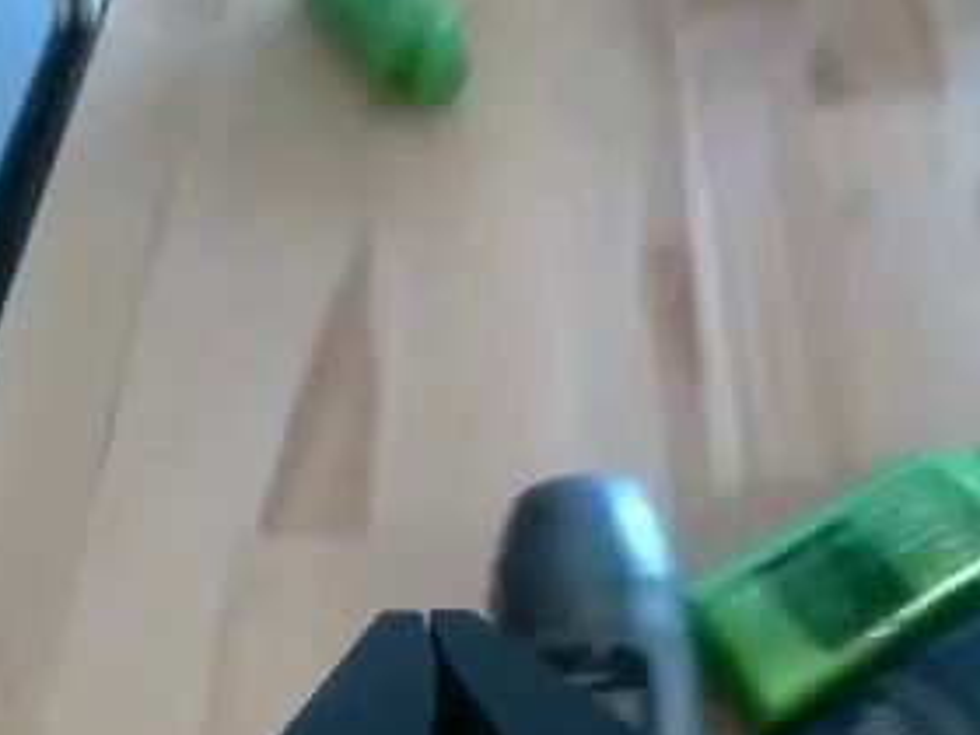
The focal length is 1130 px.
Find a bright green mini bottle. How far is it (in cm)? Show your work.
Location: (866, 568)
Opposite edges: (837, 497), (920, 627)
Size in the image = sqrt((920 - 837)^2 + (627 - 497)^2) = 154 px
Actual size: about 3.5 cm
Depth = focal length * actual size / size in the image = 1130 * 3.5 / 154 = 25.7 cm
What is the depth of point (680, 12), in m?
0.413
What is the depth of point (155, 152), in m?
0.413
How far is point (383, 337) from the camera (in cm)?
35.1
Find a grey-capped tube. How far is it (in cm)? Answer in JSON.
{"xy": [596, 582], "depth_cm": 25.1}
